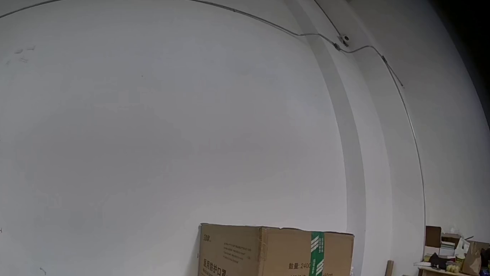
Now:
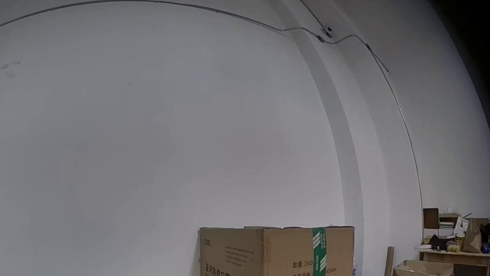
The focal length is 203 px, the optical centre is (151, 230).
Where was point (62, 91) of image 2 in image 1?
[75, 79]
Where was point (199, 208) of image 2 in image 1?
[202, 204]
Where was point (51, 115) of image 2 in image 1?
[62, 102]
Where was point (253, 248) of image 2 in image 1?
[250, 245]
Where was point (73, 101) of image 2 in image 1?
[85, 90]
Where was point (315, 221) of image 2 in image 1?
[315, 225]
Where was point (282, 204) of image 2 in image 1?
[284, 207]
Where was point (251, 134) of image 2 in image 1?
[260, 135]
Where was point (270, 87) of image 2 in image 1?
[282, 89]
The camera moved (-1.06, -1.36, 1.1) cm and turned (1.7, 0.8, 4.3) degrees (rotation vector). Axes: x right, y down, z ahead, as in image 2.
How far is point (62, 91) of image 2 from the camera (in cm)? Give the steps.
In image 1: (75, 79)
Lens distortion: too large to triangulate
Depth ≈ 107.2 cm
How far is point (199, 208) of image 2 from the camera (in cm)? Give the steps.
In image 1: (202, 204)
Lens distortion: small
With the camera's turn undone = (202, 204) rotated by (-1.7, -0.8, -4.3) degrees = (197, 207)
Disparity in x = 197 − 199 = -2 px, too small to triangulate
Depth ≈ 115.2 cm
